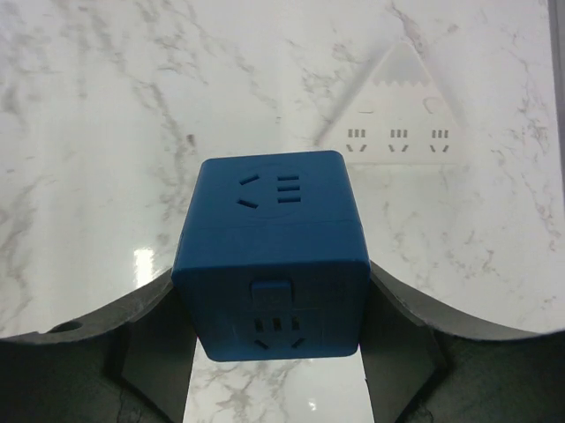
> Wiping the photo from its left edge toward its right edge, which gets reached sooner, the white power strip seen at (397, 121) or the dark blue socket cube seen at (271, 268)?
the dark blue socket cube
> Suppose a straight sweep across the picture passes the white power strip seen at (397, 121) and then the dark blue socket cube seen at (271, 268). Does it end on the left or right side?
left
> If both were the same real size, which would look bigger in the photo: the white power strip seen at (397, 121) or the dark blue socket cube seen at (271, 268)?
the dark blue socket cube
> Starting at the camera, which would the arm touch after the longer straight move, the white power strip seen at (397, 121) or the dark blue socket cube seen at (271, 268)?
the white power strip
